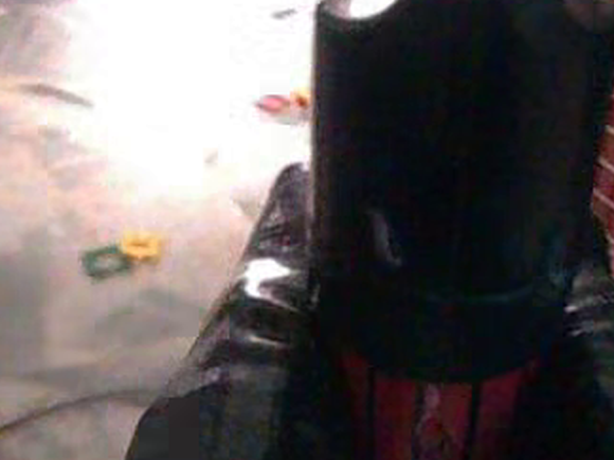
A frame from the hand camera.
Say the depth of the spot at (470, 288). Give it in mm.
61 mm
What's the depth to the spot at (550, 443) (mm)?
72 mm
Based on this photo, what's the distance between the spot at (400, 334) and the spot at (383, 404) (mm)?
9 mm
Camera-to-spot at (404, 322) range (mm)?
63 mm
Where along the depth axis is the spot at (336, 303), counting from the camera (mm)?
67 mm
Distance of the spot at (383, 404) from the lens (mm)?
70 mm
